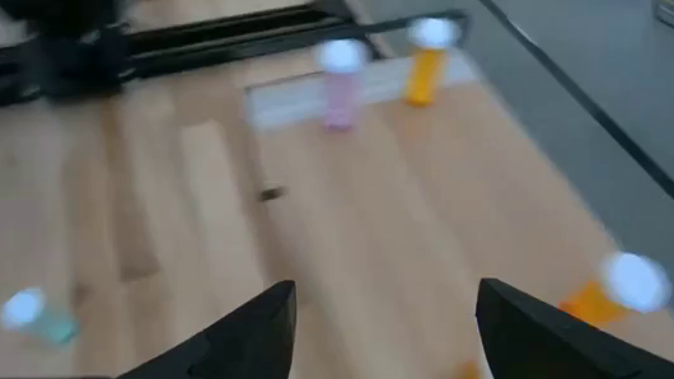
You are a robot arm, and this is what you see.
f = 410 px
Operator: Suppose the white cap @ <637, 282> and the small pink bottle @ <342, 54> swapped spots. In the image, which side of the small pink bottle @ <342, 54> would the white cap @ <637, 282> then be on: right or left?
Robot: Left.
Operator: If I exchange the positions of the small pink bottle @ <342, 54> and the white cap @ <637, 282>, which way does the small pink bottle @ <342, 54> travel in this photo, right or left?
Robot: Right.
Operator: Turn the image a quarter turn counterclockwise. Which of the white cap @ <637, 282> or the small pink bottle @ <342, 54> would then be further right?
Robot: The white cap.
